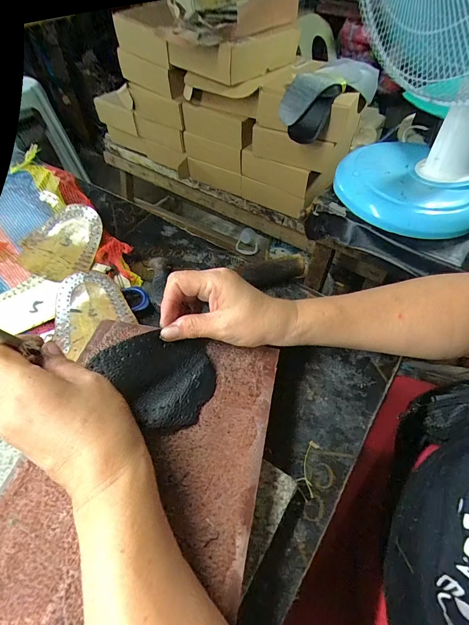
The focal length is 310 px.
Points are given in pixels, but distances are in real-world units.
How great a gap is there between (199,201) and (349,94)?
584mm

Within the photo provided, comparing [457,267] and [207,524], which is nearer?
[207,524]

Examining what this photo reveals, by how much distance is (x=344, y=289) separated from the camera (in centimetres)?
102.6

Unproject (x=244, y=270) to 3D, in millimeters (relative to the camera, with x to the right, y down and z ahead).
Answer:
(12, -50, 373)

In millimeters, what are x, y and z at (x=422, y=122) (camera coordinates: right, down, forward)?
(430, -434, 718)

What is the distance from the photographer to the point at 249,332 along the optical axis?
0.882 ft

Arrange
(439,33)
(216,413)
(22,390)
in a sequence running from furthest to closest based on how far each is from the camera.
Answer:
(439,33) → (216,413) → (22,390)

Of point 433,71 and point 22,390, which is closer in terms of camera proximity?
point 22,390

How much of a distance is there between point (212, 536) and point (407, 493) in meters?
0.22

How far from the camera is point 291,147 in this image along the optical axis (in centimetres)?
74.4

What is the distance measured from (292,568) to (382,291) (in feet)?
0.81

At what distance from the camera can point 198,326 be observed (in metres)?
0.27

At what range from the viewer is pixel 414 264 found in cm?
56.9

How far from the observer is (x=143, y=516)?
17.3 cm

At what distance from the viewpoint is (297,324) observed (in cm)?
27.9

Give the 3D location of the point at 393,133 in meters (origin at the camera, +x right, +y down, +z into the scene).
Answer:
(0.421, -0.472, 0.831)

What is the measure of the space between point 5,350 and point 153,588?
0.533 ft

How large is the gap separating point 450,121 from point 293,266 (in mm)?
417

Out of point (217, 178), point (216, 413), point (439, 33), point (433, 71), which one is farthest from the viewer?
point (217, 178)

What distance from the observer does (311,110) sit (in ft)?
2.26

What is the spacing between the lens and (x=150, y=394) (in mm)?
257

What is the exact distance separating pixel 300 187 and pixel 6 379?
79.9 centimetres

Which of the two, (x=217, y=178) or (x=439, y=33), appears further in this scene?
(x=217, y=178)
